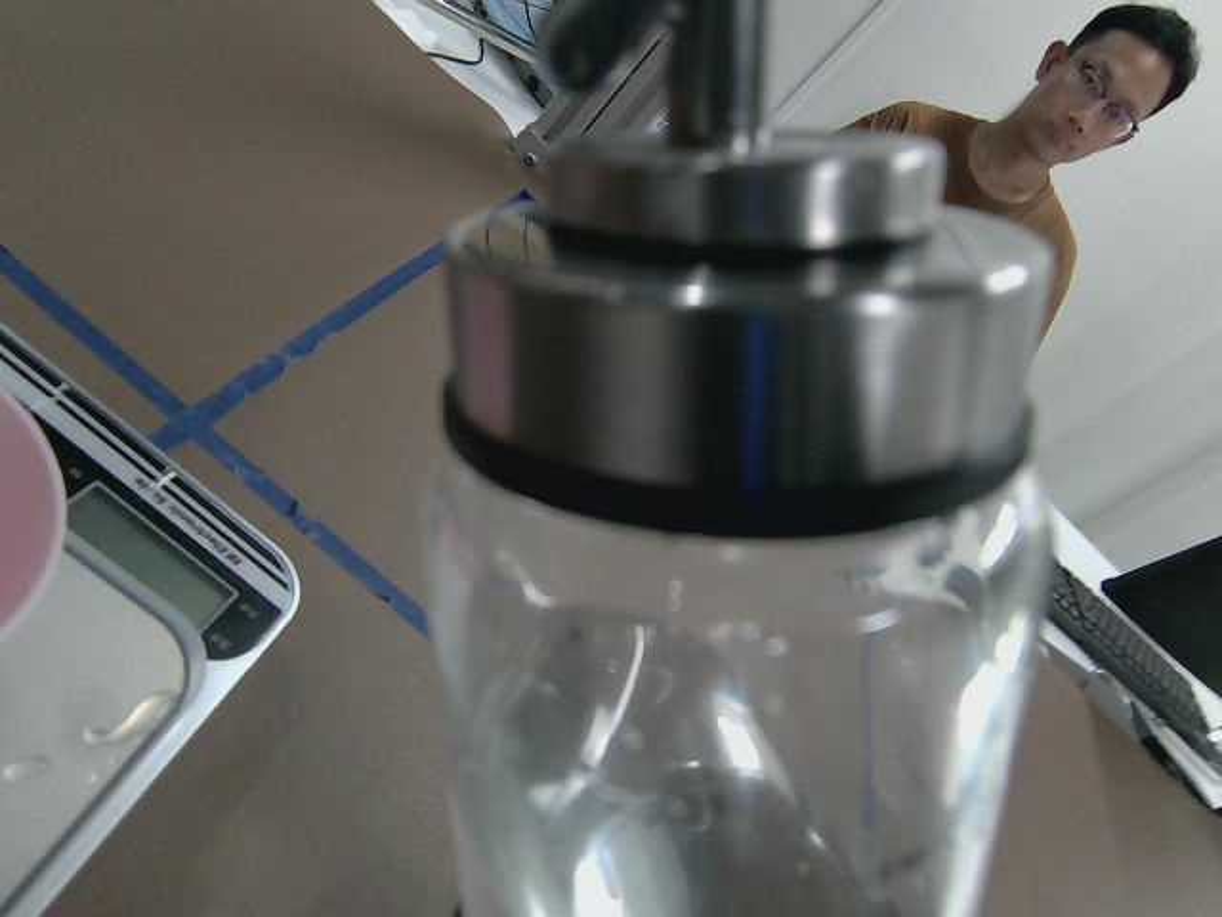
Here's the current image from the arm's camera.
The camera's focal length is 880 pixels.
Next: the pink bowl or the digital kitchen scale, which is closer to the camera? the pink bowl
